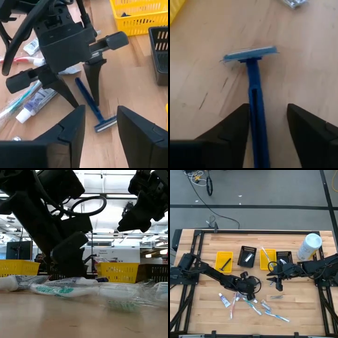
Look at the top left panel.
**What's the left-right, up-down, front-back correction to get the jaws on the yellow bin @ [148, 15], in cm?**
11.0 centimeters right, 8.2 centimeters up, 24.6 centimeters forward.

